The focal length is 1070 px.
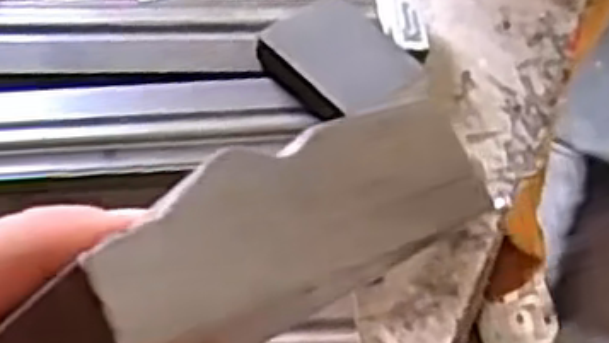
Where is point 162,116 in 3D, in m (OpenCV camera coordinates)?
(-0.100, -0.039, 0.754)

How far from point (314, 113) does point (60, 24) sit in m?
0.21

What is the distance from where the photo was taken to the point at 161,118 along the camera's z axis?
75.3 centimetres

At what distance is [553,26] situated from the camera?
0.85m

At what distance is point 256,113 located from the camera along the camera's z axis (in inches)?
29.45

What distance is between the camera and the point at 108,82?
0.77 meters

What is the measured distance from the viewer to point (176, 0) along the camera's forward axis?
855 mm

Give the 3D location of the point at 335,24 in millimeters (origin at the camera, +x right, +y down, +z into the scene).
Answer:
(21, -102, 752)

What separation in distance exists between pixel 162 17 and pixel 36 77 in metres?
0.10

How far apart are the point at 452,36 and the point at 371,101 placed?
0.460 feet

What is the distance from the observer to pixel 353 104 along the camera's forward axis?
72.9cm

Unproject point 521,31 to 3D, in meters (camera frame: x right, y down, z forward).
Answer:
(0.165, -0.108, 0.854)

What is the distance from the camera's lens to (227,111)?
75.0 cm

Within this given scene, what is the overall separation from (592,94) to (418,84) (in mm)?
1304

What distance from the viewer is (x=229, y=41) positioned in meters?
0.77

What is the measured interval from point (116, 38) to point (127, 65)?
2.5 centimetres

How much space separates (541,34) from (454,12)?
68 mm

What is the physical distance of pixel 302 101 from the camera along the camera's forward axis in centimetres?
74.4
